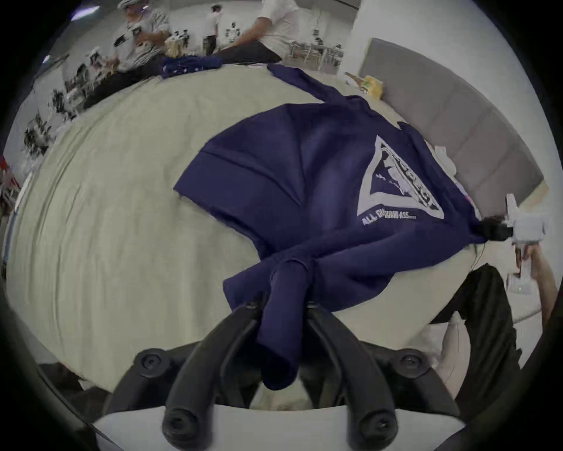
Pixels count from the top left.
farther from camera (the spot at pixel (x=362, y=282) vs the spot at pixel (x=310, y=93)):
The spot at pixel (x=310, y=93).
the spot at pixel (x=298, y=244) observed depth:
13.4 centimetres.
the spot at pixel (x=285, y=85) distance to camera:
39.0 centimetres.
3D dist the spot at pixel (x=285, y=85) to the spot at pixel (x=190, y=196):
47.5 centimetres.
